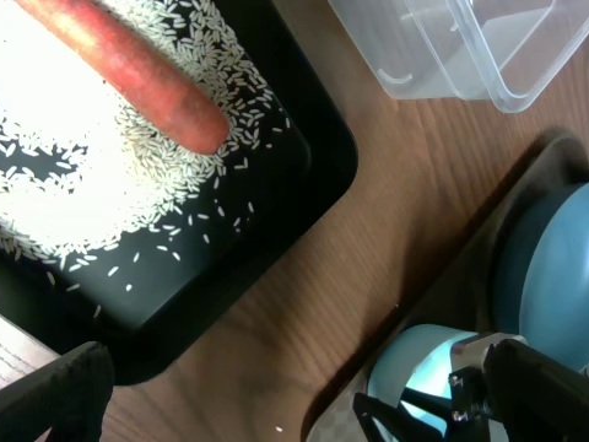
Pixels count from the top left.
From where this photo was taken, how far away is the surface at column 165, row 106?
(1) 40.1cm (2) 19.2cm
(2) 19.2cm
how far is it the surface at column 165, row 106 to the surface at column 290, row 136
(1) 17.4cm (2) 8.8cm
(2) 8.8cm
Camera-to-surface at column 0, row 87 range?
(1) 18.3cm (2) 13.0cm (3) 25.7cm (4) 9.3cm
(1) 18.3cm
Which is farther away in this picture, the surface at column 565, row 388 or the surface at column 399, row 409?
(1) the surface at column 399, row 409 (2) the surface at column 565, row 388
(1) the surface at column 399, row 409
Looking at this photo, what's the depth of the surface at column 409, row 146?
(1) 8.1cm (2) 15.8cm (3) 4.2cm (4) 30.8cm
(4) 30.8cm
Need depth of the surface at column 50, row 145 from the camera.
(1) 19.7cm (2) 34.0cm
(1) 19.7cm
